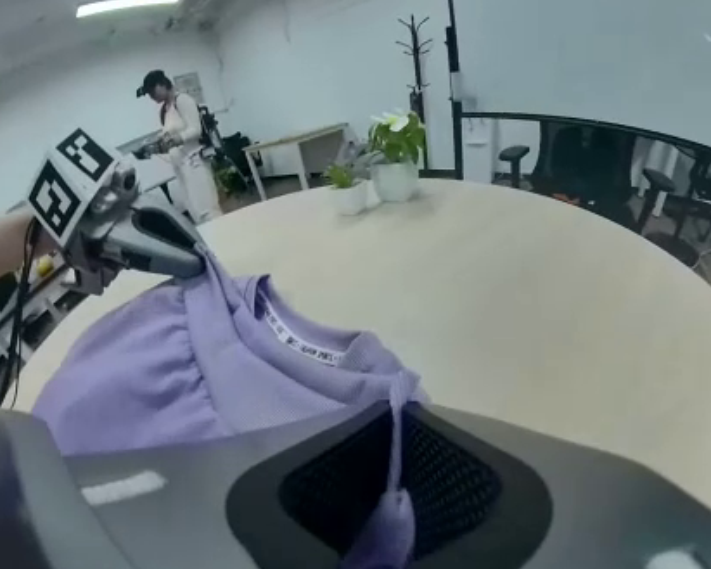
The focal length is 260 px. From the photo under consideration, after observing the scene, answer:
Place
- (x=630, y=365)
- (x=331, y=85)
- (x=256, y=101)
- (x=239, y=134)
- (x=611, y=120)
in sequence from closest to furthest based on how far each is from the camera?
1. (x=630, y=365)
2. (x=611, y=120)
3. (x=331, y=85)
4. (x=256, y=101)
5. (x=239, y=134)

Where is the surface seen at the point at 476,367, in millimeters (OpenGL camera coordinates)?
(80, -57, -160)

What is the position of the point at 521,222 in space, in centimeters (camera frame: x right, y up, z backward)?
(21.5, 8.2, -29.3)

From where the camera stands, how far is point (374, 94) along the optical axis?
8.472 ft

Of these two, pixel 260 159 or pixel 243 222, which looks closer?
pixel 243 222

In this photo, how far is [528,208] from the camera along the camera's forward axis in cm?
31.9

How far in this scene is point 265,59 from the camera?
3114 mm

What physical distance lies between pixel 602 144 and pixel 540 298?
1.20 meters

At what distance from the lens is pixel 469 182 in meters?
0.44

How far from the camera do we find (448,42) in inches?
25.81

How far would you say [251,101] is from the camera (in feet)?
12.21

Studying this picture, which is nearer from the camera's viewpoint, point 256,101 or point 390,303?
point 390,303

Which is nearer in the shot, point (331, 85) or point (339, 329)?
point (339, 329)

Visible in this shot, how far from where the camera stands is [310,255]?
0.34m

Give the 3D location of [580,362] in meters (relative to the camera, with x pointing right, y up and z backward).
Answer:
(0.151, -0.056, -0.135)

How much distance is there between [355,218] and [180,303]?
0.26m

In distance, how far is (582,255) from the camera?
215 millimetres

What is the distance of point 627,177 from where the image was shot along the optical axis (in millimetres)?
709

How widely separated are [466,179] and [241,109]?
13.123ft

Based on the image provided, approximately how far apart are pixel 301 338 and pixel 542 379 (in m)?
0.18

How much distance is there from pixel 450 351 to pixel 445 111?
285.7 cm

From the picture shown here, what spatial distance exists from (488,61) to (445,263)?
2.647 ft

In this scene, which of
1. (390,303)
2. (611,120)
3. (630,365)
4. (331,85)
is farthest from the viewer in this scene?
(331,85)
